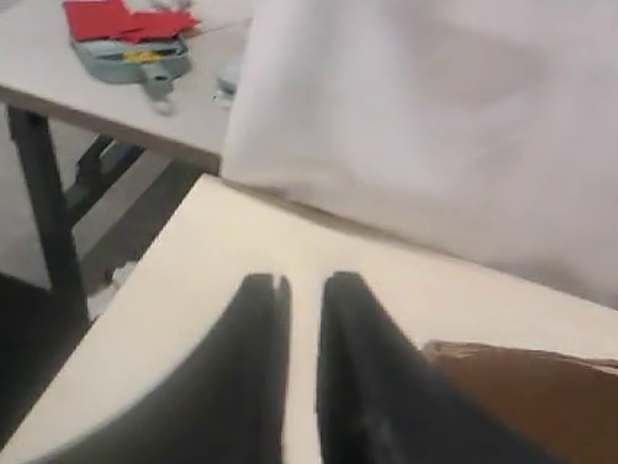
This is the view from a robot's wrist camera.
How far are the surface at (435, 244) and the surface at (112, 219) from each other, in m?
0.880
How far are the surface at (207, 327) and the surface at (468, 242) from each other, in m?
0.232
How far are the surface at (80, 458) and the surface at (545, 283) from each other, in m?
0.600
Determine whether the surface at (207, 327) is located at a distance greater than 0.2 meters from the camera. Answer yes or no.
yes
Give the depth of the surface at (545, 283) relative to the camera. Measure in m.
0.620
